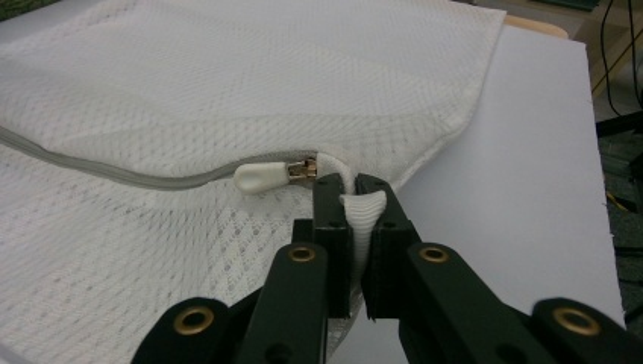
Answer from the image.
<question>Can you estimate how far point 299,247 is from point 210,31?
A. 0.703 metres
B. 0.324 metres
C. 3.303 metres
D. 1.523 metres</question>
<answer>B</answer>
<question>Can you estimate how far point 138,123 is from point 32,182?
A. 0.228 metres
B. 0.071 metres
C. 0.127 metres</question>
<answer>B</answer>
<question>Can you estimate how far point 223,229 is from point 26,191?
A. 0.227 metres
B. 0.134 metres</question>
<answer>B</answer>
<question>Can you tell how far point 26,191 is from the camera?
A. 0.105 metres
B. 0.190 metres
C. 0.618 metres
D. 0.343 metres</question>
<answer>B</answer>
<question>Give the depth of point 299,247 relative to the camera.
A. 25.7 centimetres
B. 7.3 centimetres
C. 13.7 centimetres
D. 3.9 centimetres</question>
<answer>B</answer>
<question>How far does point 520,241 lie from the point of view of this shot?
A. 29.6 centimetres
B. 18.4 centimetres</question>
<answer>B</answer>
